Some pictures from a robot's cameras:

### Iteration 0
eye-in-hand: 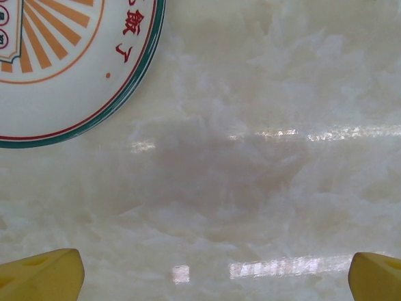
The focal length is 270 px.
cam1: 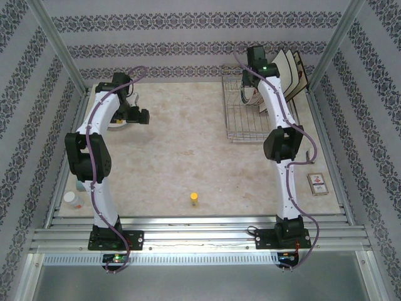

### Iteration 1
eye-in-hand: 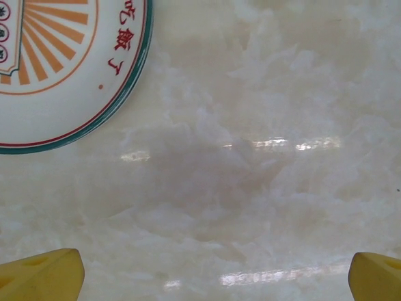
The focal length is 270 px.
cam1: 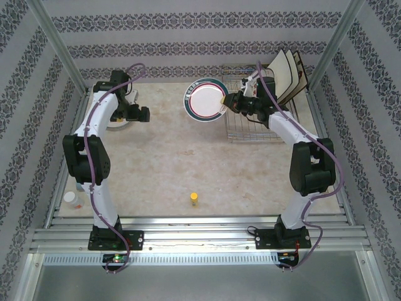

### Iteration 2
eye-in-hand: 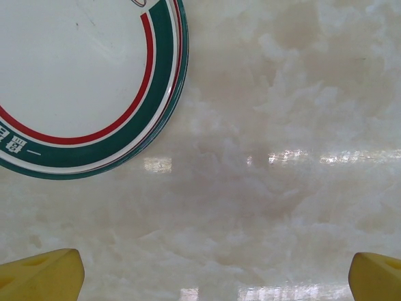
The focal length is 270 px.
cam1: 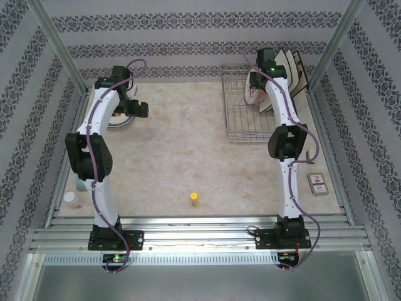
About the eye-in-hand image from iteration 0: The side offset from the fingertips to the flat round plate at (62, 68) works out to 4 in to the left.
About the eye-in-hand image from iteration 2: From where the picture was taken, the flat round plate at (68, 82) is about 9 in away.
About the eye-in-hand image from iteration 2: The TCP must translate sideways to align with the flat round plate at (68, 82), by 5 in to the left.
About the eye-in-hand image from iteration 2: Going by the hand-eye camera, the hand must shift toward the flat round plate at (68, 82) up.
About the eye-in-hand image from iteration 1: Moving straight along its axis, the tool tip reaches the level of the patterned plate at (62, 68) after 5 in.
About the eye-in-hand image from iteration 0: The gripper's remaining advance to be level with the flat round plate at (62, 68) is 5 in.
